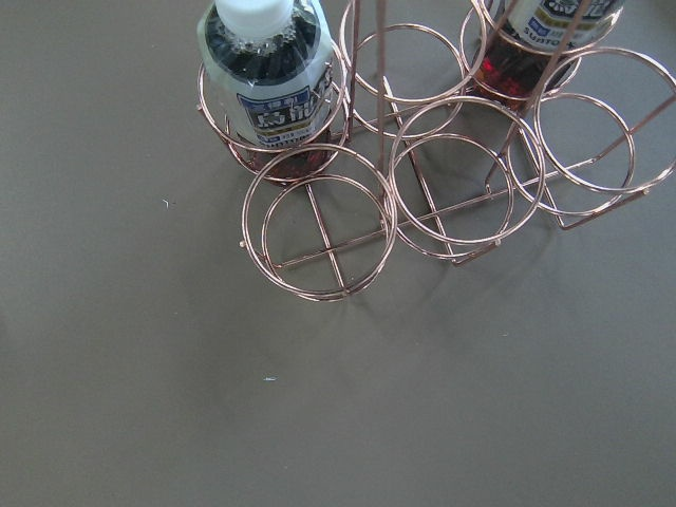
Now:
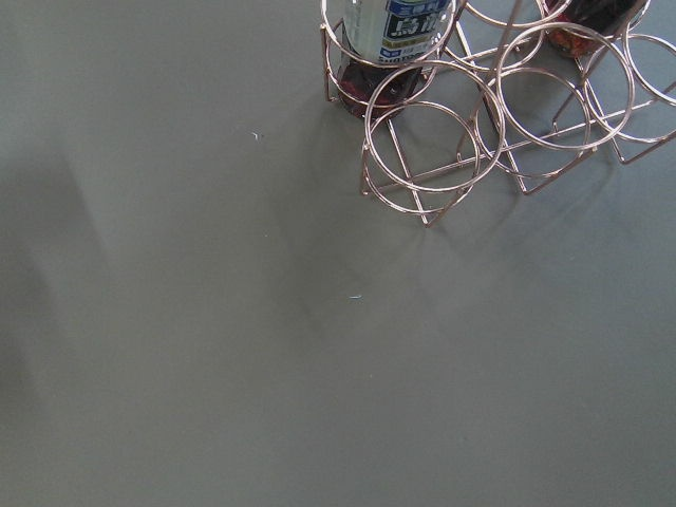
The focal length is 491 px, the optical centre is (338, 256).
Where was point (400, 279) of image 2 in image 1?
[318, 359]
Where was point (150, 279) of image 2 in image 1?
[53, 360]
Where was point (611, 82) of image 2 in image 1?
[551, 138]
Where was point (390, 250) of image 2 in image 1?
[308, 327]
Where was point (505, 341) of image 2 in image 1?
[431, 427]
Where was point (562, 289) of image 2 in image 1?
[494, 369]
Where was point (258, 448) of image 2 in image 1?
out of view
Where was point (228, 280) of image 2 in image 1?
[134, 361]
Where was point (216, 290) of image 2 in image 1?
[121, 373]
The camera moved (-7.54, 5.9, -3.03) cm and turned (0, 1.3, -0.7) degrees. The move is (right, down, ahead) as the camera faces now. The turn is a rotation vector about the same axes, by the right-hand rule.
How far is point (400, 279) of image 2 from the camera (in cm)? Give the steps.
In image 1: (318, 359)
Lens distortion: small
With the camera's turn undone = (318, 359) rotated by (0, -1.3, 0.7) degrees = (306, 359)
Shift in x = 306 − 400 = -94 px
Pixels from centre = 306 − 338 = -32 px
Depth = (focal length × move right − pixels from centre × move ahead) / shift = (491 × (-7.54) − (-32) × (-3.03)) / (-94) = (-3702.14 − 96.96) / (-94) = -3799.1 / (-94) = 40.4 cm
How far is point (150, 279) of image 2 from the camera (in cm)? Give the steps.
In image 1: (53, 360)
Lens distortion: small
With the camera's turn undone = (53, 360) rotated by (0, -1.3, 0.7) degrees = (37, 358)
Shift in x = 37 − 150 = -113 px
Pixels from centre = 37 − 338 = -301 px
Depth = (focal length × move right − pixels from centre × move ahead) / shift = (491 × (-7.54) − (-301) × (-3.03)) / (-113) = (-3702.14 − 912.03) / (-113) = -4614.17 / (-113) = 40.8 cm
